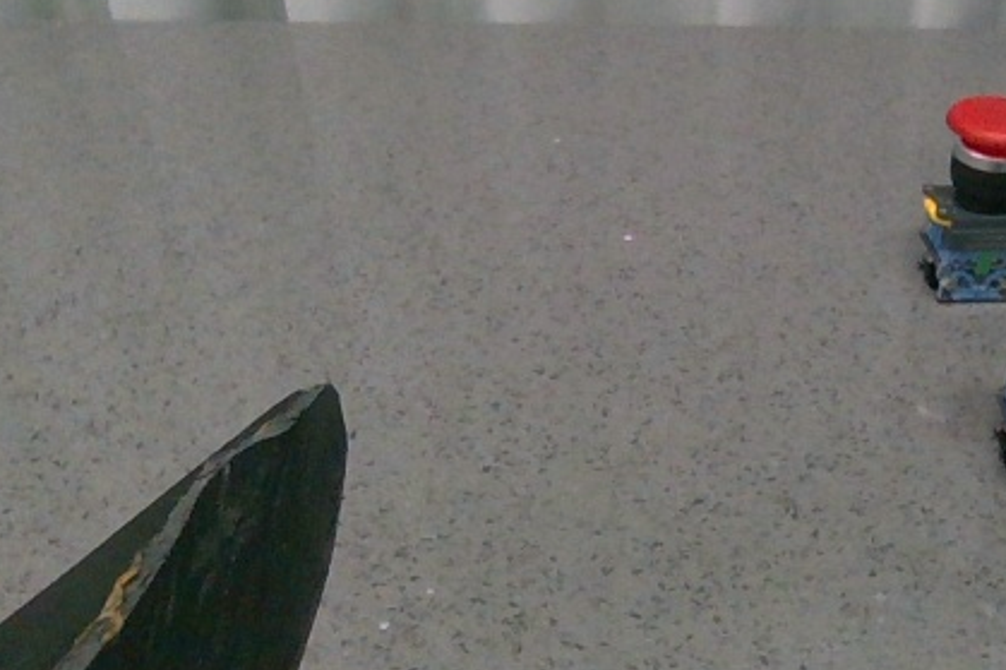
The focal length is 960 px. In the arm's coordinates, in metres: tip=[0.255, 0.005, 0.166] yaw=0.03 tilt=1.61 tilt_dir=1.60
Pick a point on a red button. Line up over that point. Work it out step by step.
Red button: at (997, 126)
Where the gripper would land: below the picture
Gap right in the picture ≈ 0.125 m
Gap up in the picture ≈ 0.245 m
Picture right, in the arm's axes = (cos(yaw), sin(yaw)) = (cos(0.03), sin(0.03)) = (1.000, 0.030)
Picture up, in the arm's axes = (-sin(yaw), cos(yaw)) = (-0.030, 1.000)
Move = gap right × picture right + gap up × picture up = 0.125 × (1.000, 0.030) + 0.245 × (-0.030, 1.000) = (0.118, 0.249) m
Goal = tip + move = (0.255, 0.005) + (0.118, 0.249) = (0.373, 0.254) m
Length of the move = √(0.118² + 0.249²) = 0.276 m
Lined up to begin with (within 0.02 m)? 0.276 ≥ 0.02, so no
